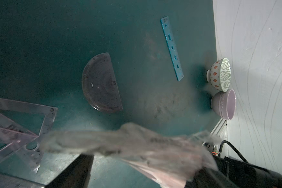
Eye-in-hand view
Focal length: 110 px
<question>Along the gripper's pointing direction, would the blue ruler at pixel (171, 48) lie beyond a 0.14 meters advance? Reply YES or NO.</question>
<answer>YES</answer>
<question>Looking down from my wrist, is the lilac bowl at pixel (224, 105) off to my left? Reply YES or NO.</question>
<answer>NO</answer>
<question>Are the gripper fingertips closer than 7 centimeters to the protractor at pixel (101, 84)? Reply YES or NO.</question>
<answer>NO</answer>
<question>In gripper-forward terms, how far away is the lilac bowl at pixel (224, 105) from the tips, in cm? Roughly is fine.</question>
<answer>28 centimeters</answer>
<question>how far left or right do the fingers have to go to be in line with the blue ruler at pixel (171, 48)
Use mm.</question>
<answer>Right: 83 millimeters</answer>
